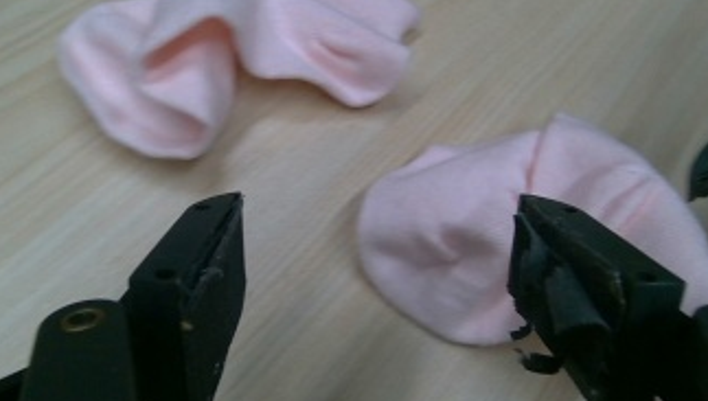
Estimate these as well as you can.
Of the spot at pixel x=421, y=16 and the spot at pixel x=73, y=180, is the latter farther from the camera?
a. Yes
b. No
b
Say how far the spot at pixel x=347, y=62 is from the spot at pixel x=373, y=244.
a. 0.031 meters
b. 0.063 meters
b
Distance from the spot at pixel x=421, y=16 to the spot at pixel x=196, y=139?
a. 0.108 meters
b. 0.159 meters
a
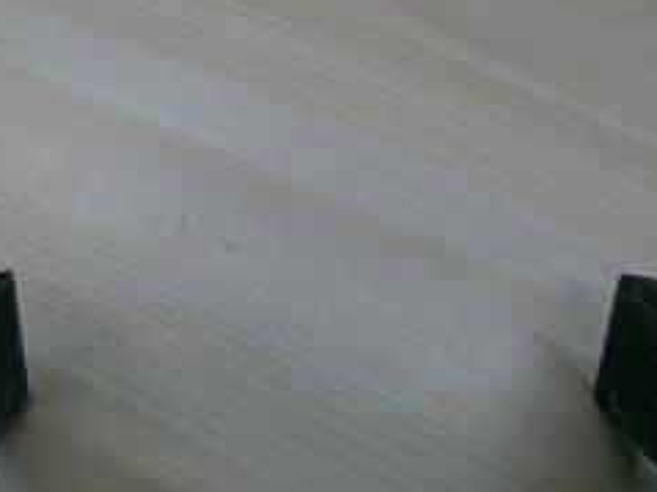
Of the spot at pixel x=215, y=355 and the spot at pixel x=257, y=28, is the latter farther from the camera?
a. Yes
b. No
a
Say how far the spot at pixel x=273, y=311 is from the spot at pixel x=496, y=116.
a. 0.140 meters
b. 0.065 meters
b
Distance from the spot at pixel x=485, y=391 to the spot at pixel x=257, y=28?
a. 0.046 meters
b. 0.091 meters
b
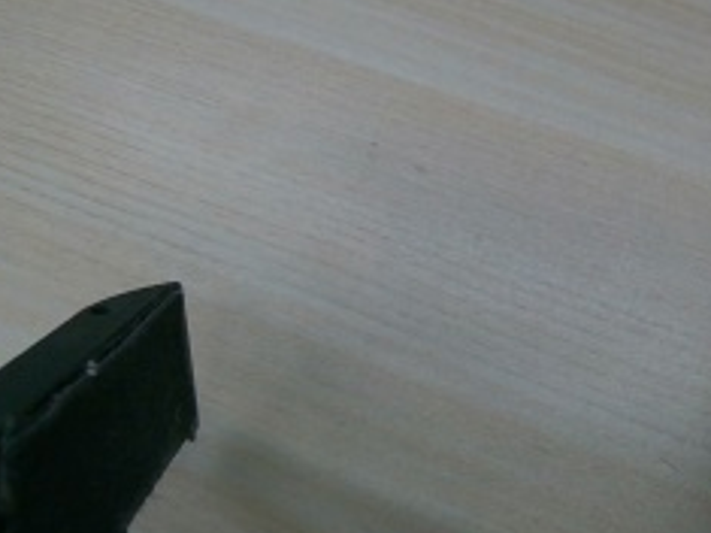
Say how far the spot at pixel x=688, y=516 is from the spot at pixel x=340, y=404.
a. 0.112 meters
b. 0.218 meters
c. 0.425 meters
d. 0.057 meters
d
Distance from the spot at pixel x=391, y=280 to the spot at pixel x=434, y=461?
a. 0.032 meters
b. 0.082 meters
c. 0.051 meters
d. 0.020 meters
a
